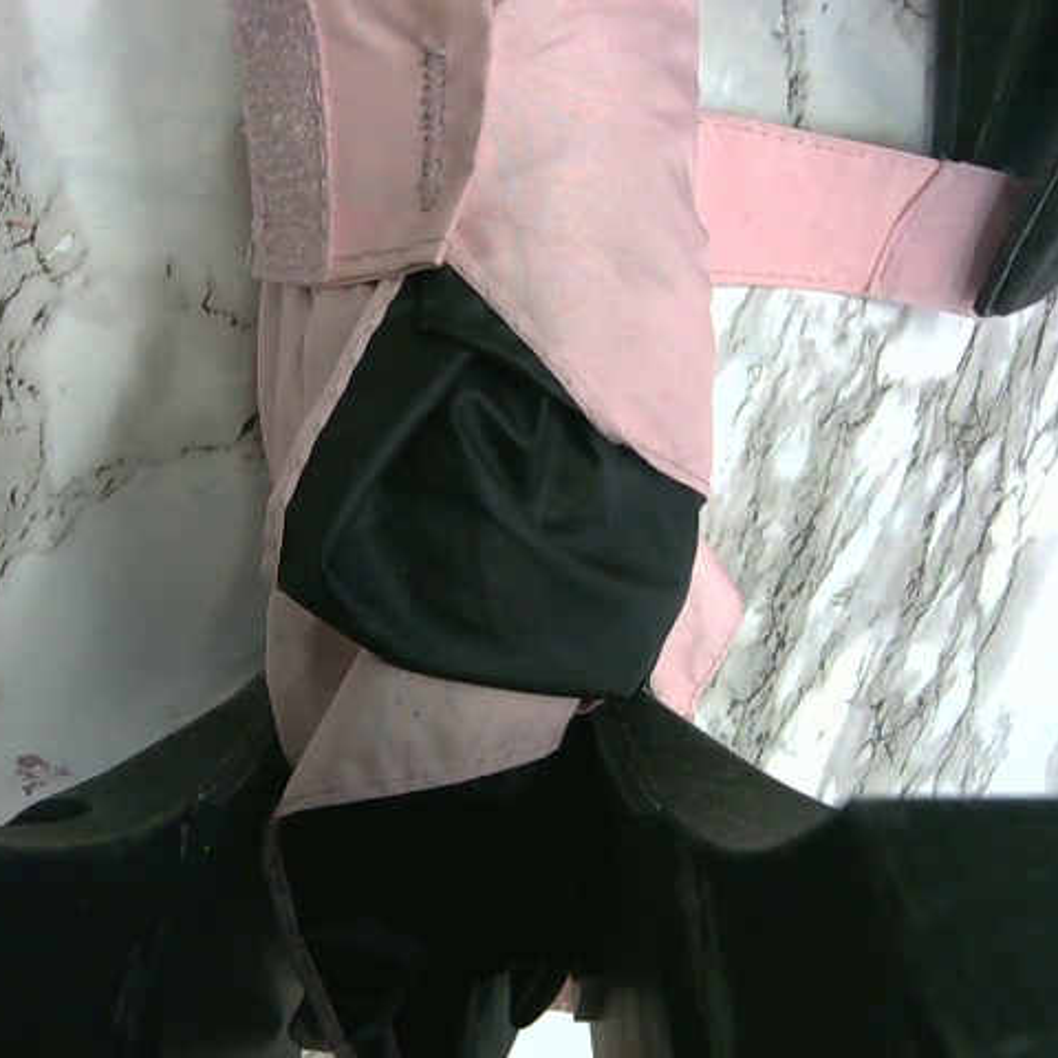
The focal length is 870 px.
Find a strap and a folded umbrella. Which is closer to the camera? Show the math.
Strap: at (814, 203), depth ≈ 17.3 cm
Folded umbrella: at (580, 267), depth ≈ 9.1 cm
Compare the depths: 9.1 < 17.3
Closer to the camera: folded umbrella
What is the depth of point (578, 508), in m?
0.092
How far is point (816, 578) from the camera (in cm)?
21.3
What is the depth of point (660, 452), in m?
0.099
